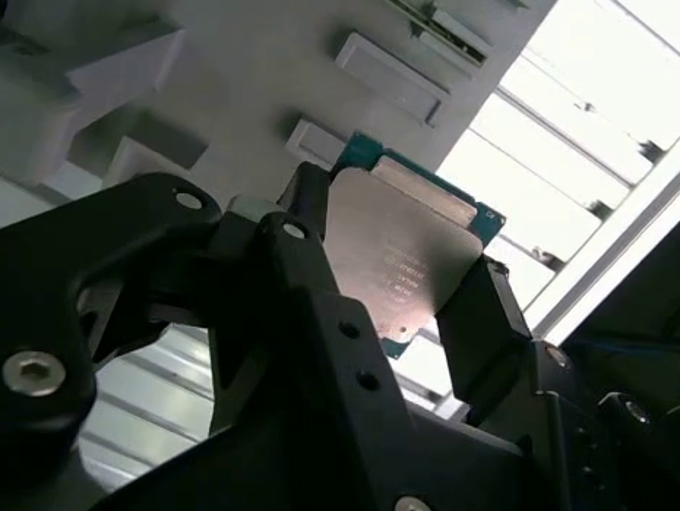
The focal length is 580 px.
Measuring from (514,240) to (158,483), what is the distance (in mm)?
295

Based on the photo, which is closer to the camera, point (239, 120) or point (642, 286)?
point (239, 120)

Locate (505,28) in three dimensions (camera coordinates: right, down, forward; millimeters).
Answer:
(78, -107, 272)

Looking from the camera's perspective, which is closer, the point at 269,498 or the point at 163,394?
the point at 269,498

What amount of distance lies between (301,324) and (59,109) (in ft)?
0.377

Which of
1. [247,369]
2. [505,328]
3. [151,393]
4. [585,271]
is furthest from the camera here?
[151,393]

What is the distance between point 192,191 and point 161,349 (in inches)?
11.11

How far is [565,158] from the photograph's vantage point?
0.309m

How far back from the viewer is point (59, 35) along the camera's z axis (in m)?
0.281

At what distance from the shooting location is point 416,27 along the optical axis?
27.3cm

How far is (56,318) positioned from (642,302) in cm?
138.6

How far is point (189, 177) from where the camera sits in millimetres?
310

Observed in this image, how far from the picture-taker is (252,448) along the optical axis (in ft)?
0.233

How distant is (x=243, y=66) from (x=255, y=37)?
0.015m

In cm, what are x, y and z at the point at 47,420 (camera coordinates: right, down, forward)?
(-2.9, 1.7, 5.8)

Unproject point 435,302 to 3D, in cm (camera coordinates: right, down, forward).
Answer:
(2.5, 1.2, 15.2)

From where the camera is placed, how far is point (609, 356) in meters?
1.320

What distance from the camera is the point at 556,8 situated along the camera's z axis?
275mm

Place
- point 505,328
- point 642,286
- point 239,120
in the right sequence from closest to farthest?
point 505,328 → point 239,120 → point 642,286

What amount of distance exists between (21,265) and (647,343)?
4.499ft

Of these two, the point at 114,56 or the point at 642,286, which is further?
the point at 642,286

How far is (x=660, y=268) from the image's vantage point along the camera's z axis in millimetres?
1224

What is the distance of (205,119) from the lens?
29.6cm
